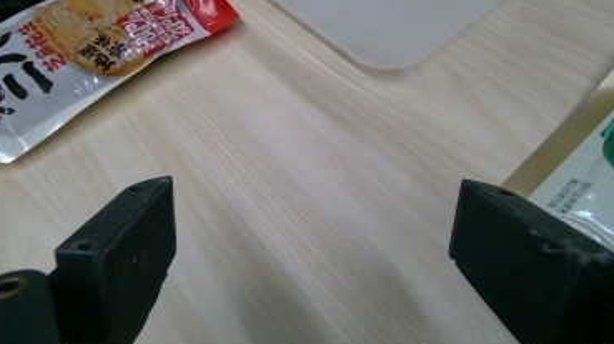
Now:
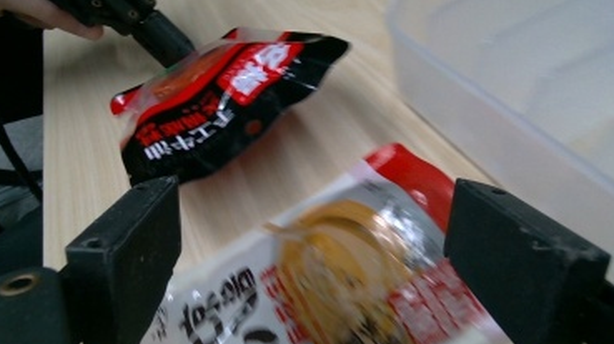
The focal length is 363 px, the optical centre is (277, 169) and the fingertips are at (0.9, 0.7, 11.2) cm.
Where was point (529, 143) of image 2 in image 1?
out of view
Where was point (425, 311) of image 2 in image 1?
[145, 27]
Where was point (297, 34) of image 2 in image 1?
out of view
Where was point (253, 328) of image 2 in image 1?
[5, 54]
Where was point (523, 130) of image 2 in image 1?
out of view
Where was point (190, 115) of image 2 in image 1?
out of view
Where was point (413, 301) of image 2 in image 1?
[137, 21]
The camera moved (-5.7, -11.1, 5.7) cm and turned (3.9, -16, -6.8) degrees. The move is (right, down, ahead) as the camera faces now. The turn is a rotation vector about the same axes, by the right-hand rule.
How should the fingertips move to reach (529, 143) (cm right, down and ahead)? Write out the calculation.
Same point in image 1: out of view, so can't triangulate
Depth ≈ 12.6 cm
Right of the camera ≈ 8.9 cm
Down from the camera ≈ -0.9 cm
From the fingertips = (right, down, depth) − fingertips = (8.9, -0.9, 12.6) − (0.9, 0.7, 11.2) = (8.0, -1.6, 1.4) cm
Would closing now pinch that exact spot? no
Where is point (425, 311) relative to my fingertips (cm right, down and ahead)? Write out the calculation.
Same point in image 1: (145, 27)
Lens distortion: small
Corrected for the turn = (145, 27) rotated by (-3.9, 16, 6.8) degrees = (268, 54)
Shift in y = 54 − 311 = -257 px
Pixels from centre = 54 − 169 = -115 px
Depth = (focal length × move down − pixels from centre × move ahead) ÷ shift = (363 × (-11.1) − (-115) × 5.7) ÷ (-257) = (-4029.3 − (-655.5)) ÷ (-257) = -3373.8 ÷ (-257) = 13.1 cm
Right of the camera = (x − centre x) × depth ÷ focal length = (425 − 277) × 13.1 ÷ 363 = 5.3 cm
Down from the camera = (y − centre y) × depth ÷ focal length = (311 − 169) × 13.1 ÷ 363 = 5.1 cm
From the fingertips = (right, down, depth) − fingertips = (5.3, 5.1, 13.1) − (0.9, 0.7, 11.2) = (4.4, 4.4, 1.9) cm
Would closing now pinch that exact spot? no
